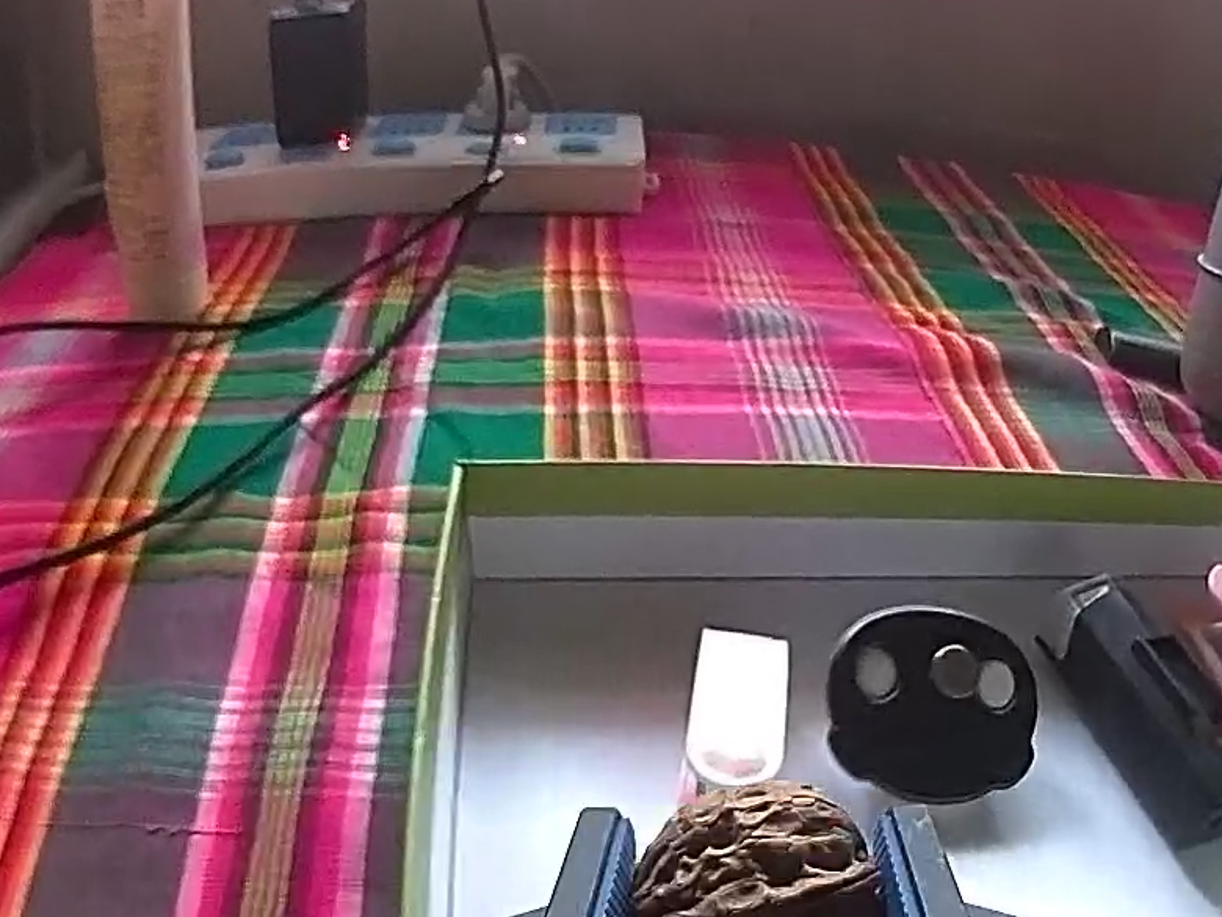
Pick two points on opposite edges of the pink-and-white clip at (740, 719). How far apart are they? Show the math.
Actual span ≈ 1.8 cm
Opposite edges: (686, 713), (784, 724)
Apparent span = √((784 - 686)² + (724 - 713)²) = 99 px
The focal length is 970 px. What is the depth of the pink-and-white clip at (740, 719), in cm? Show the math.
Distance from the camera = focal length × actual span / apparent span = 970 × 1.8 / 99 = 17.6 cm
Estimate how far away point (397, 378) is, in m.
0.29
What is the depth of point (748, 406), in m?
0.29
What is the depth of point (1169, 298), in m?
0.43
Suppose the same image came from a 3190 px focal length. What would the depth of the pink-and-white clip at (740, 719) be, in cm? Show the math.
Distance from the camera = focal length × actual span / apparent span = 3190 × 1.8 / 99 = 58.0 cm
